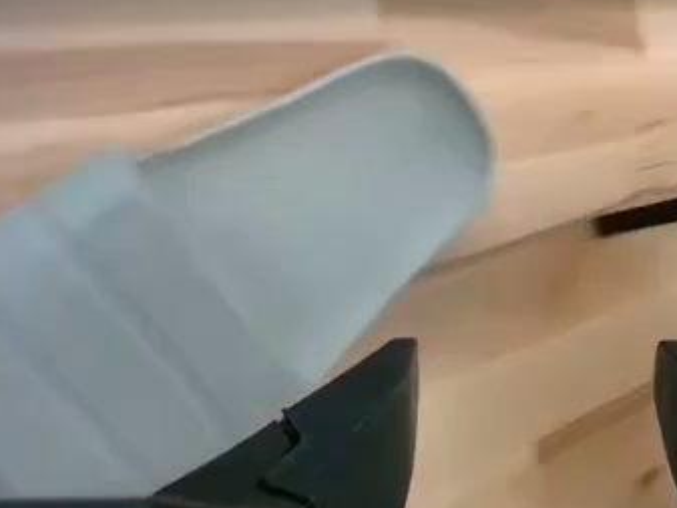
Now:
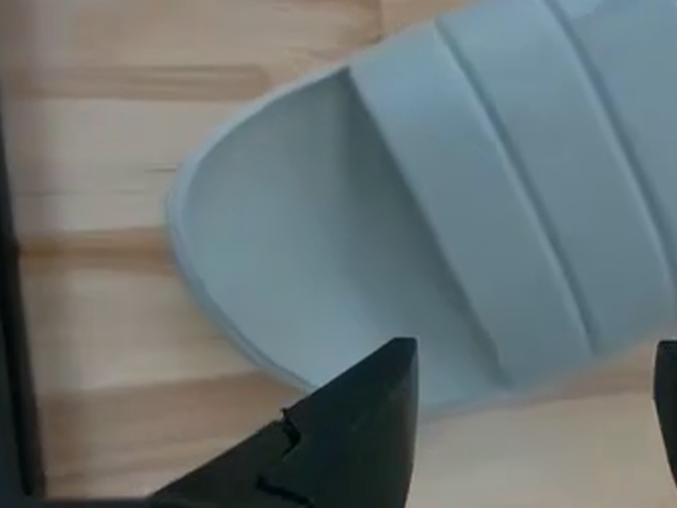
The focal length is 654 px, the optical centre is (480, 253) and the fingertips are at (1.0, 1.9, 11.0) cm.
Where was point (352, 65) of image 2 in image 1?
out of view
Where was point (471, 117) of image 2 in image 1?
out of view
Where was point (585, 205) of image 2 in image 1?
[119, 386]
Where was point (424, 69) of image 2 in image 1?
out of view
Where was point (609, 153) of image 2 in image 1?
[130, 338]
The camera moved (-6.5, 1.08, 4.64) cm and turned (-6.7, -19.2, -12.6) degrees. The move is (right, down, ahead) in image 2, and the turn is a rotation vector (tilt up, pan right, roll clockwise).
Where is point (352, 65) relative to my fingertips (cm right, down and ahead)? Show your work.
In image 1: out of view, so can't triangulate
Depth ≈ 16.7 cm
Right of the camera = (x − centre x) × depth / focal length = (352 − 480) × 16.7 / 654 = -3.3 cm
Down from the camera = (y − centre y) × depth / focal length = (65 − 253) × 16.7 / 654 = -4.8 cm
From the fingertips = (right, down, depth) − fingertips = (-3.3, -4.8, 16.7) − (1.0, 1.9, 11.0) = (-4.3, -6.7, 5.7) cm
Would closing now pinch that exact spot? no
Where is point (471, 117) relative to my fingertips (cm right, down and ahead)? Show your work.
In image 1: out of view, so can't triangulate
Depth ≈ 15.9 cm
Right of the camera = (x − centre x) × depth / focal length = (471 − 480) × 15.9 / 654 = -0.2 cm
Down from the camera = (y − centre y) × depth / focal length = (117 − 253) × 15.9 / 654 = -3.3 cm
From the fingertips = (right, down, depth) − fingertips = (-0.2, -3.3, 15.9) − (1.0, 1.9, 11.0) = (-1.2, -5.2, 4.9) cm
Would closing now pinch that exact spot? no
